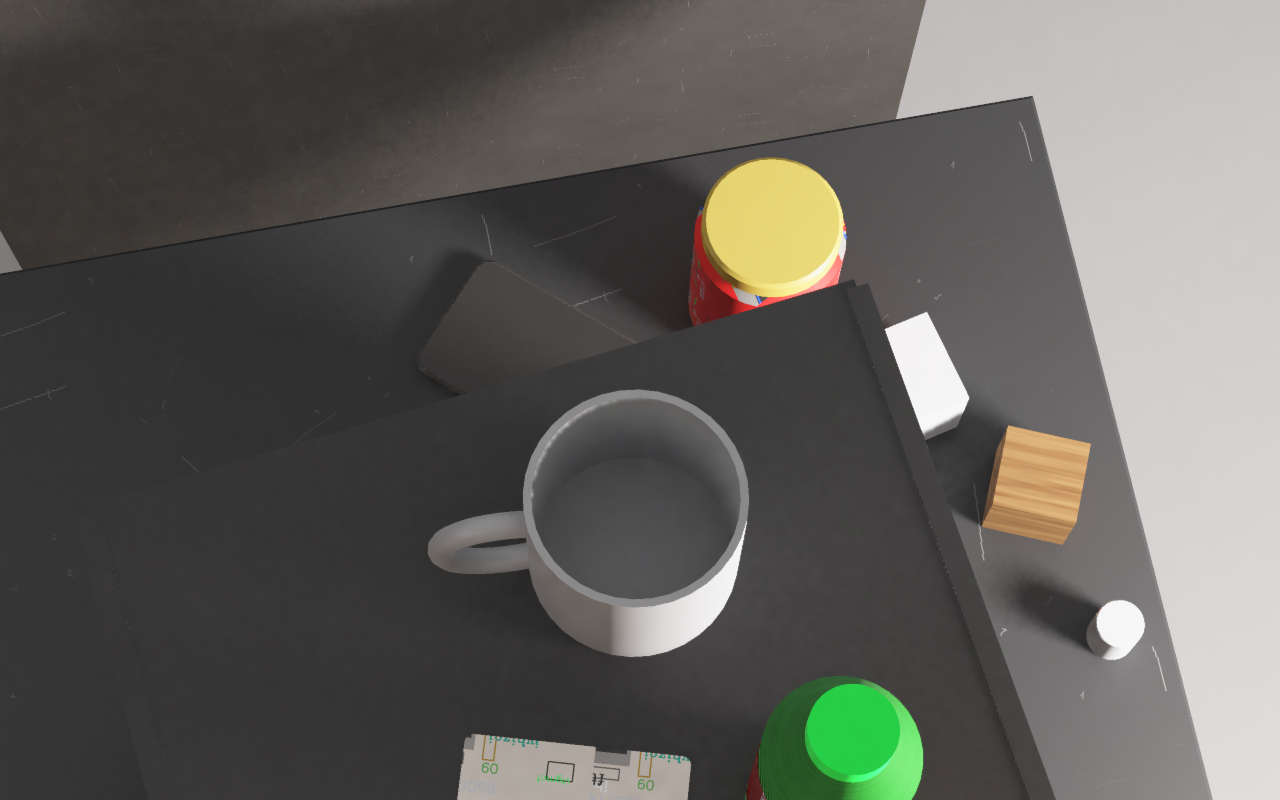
From where the camera is, is the jar located at <764, 238> the more distant one compared to the surface at <922, 111>?
Options: Yes | No
No
The block located at <1036, 485> vs the bottle located at <838, 745>, which is nearer the lens?
Options: the bottle | the block
the bottle
Depth to the mug located at <620, 523>, please.
Options: 0.3 m | 0.5 m | 2.1 m | 1.1 m
1.1 m
Is the surface at <768, 286> or is the surface at <1085, 31> the farther one from the camera?
Options: the surface at <768, 286> | the surface at <1085, 31>
the surface at <1085, 31>
Range to the surface at <1047, 470>?
Options: 1.4 m | 0.8 m | 0.4 m
1.4 m
Where along the depth axis is the surface at <843, 683>, counting from the camera?
Options: 0.4 m | 0.9 m
0.9 m
Report the depth value at the surface at <286, 412>.
Options: 1.4 m | 0.7 m
1.4 m
Say whether the surface at <732, 214> is located less than 2.1 m from the camera that shot this.
Options: Yes | No
Yes
